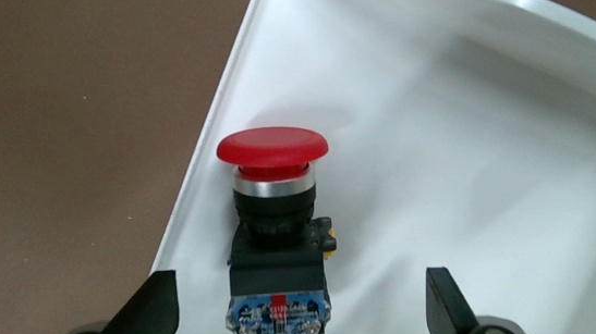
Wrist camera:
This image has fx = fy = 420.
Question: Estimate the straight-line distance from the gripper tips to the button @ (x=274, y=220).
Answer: roughly 3.2cm

